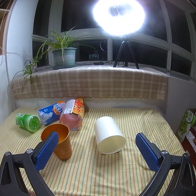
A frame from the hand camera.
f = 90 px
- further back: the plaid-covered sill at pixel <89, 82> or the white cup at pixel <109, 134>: The plaid-covered sill
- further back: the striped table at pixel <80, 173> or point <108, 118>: Point <108, 118>
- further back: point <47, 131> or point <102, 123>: Point <102, 123>
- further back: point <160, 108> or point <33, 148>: Point <160, 108>
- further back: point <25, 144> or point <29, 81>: Point <29, 81>
